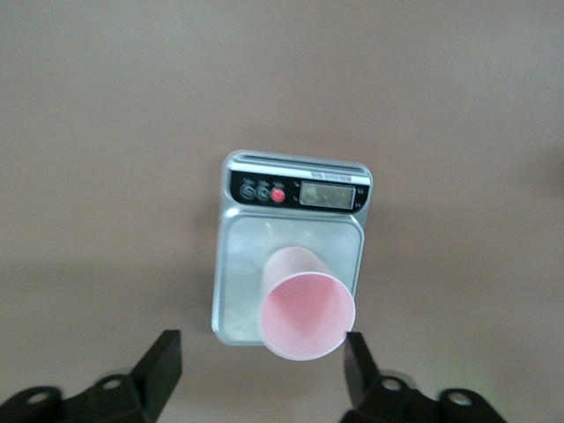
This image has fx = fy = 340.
Tell me whether the small digital kitchen scale @ (283,202) or the pink cup @ (300,334) is closer to the end effector's fingertips.
pink cup
